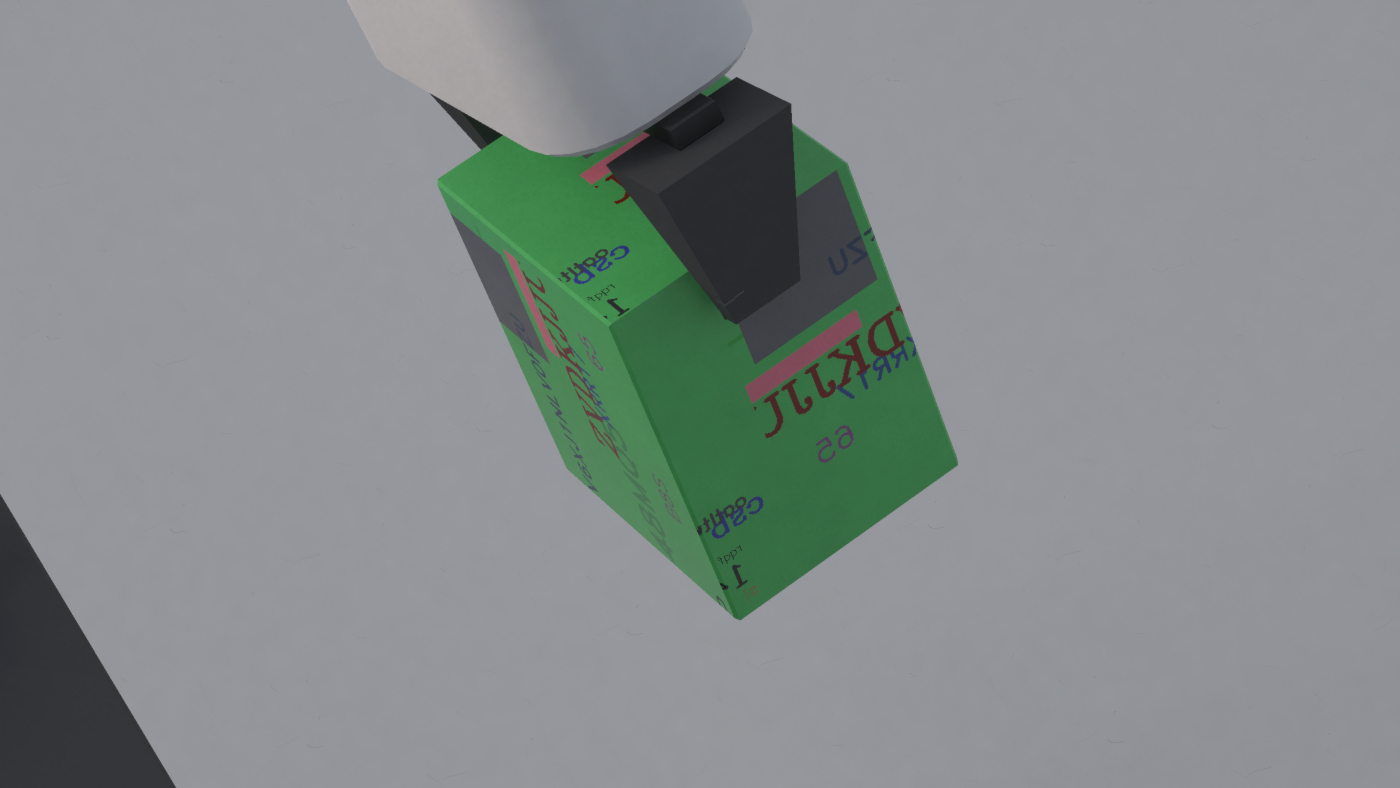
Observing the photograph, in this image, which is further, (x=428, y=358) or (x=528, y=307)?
(x=428, y=358)

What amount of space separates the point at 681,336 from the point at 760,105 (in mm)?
61

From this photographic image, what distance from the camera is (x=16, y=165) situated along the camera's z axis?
3.058 meters

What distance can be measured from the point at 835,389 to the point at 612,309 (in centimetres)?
6.7

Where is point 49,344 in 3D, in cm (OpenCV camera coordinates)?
(-44.6, -3.4, 290.5)

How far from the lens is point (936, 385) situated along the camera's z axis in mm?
2883

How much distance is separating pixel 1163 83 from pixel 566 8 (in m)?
2.311

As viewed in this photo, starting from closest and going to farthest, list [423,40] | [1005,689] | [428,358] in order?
[423,40]
[1005,689]
[428,358]

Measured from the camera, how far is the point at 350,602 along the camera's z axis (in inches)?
106.77

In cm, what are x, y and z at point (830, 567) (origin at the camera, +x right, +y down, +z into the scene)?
(8.5, 11.2, 274.3)

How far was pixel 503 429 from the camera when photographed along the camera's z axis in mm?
2843

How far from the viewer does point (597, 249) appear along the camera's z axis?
937 mm

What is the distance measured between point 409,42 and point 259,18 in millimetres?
2288

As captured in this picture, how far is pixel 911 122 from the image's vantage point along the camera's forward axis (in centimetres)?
311.1

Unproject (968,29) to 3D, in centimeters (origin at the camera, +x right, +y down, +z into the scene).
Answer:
(20.3, -27.6, 320.1)

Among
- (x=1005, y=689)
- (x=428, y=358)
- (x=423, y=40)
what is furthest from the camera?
(x=428, y=358)

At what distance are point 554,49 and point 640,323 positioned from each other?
0.071 metres

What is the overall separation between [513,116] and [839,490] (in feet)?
0.434

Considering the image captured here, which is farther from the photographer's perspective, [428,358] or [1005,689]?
[428,358]

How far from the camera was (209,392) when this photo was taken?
112.92 inches

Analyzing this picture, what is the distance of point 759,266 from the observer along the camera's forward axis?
917 millimetres

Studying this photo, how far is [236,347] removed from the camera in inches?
114.36

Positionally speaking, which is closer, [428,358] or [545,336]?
[545,336]
